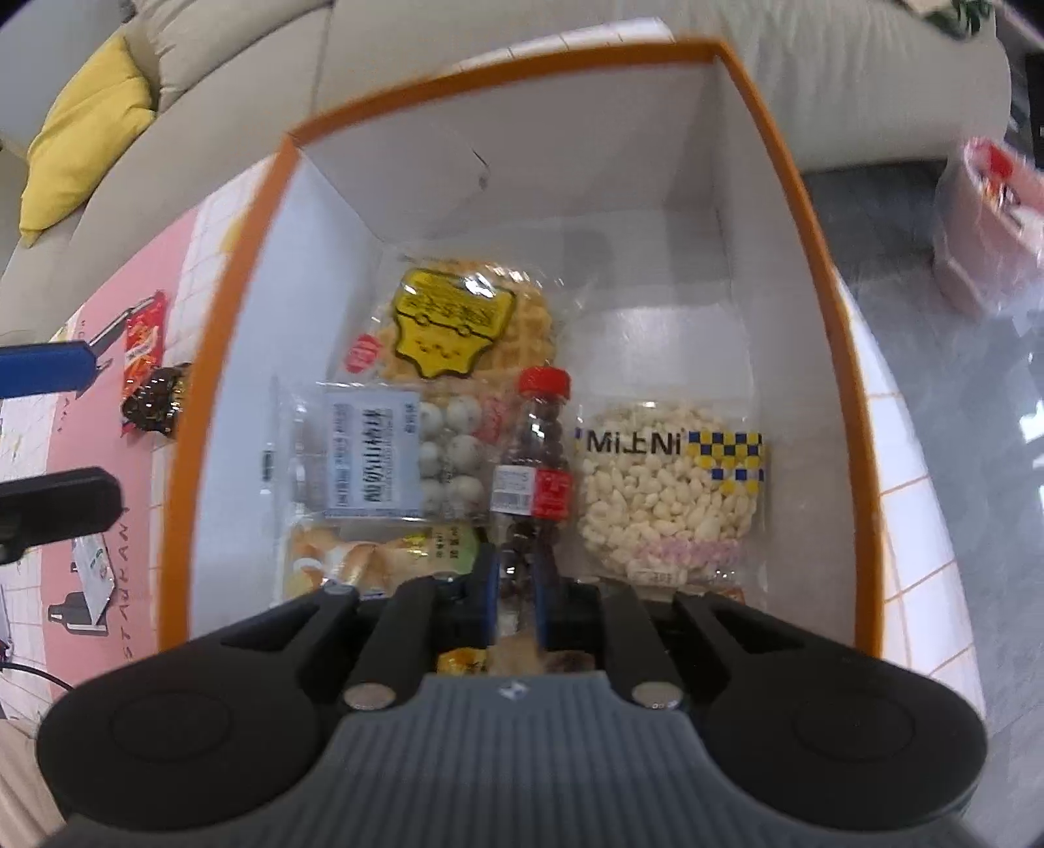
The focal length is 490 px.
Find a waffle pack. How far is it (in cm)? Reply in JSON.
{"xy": [456, 325], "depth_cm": 21.7}
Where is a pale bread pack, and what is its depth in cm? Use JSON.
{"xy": [366, 555], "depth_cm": 18.8}
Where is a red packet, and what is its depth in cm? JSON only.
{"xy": [143, 340], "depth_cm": 34.4}
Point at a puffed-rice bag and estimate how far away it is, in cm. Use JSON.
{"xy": [672, 490], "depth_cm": 18.1}
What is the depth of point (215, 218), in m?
0.385
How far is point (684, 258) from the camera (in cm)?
23.1
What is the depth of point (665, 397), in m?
0.215
